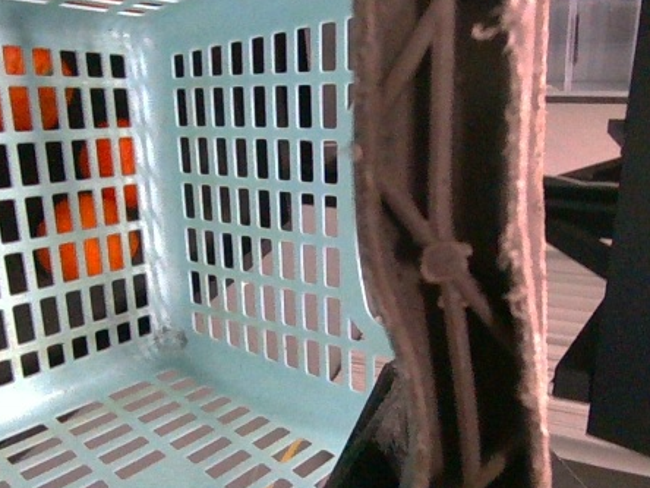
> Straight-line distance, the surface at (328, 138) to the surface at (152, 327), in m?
0.176 meters.
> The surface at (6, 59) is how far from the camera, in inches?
11.9 inches.
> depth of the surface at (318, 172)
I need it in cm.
29.2 centimeters.
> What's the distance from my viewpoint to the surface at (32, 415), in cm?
32.4 centimeters.
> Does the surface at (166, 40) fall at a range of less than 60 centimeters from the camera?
Yes.
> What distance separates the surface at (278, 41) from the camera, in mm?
312 millimeters.
